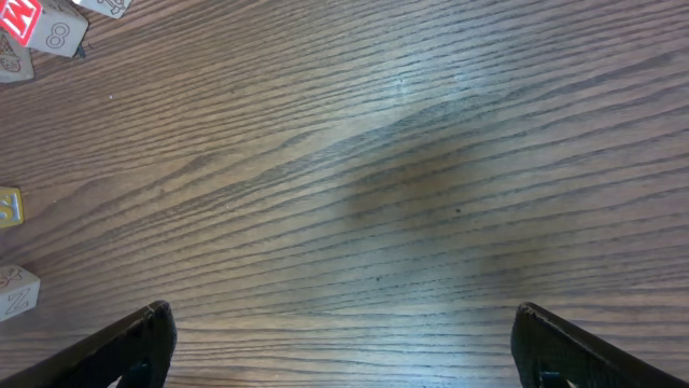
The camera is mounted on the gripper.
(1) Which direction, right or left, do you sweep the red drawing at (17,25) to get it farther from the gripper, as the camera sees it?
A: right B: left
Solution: B
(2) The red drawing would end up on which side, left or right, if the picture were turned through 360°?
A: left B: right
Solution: A
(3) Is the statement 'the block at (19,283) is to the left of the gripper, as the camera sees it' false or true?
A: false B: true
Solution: B
